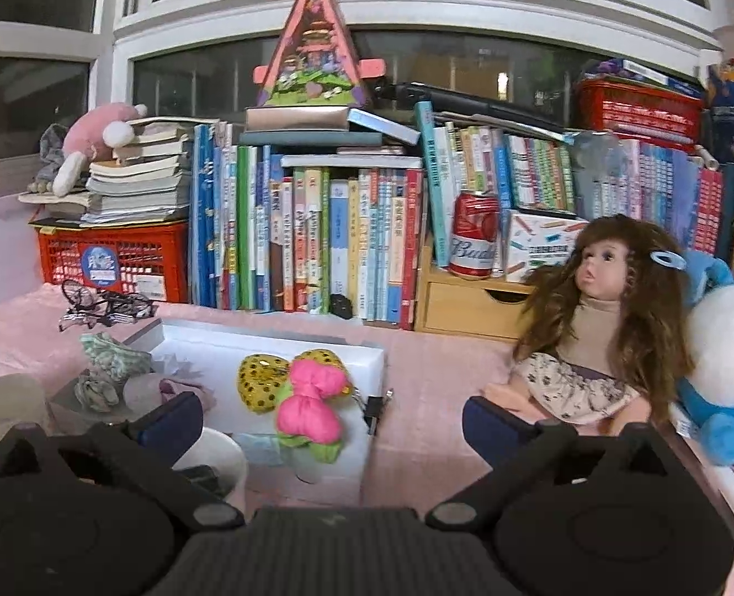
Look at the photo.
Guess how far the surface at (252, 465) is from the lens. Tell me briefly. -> About 273 millimetres.
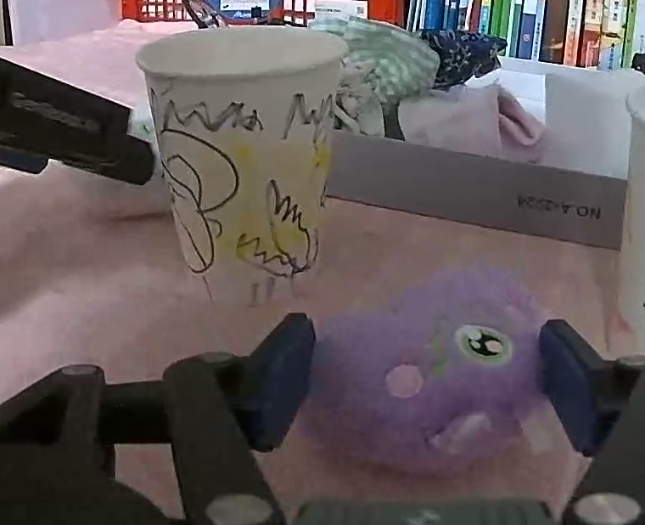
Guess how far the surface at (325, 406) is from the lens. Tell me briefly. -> About 125 millimetres.
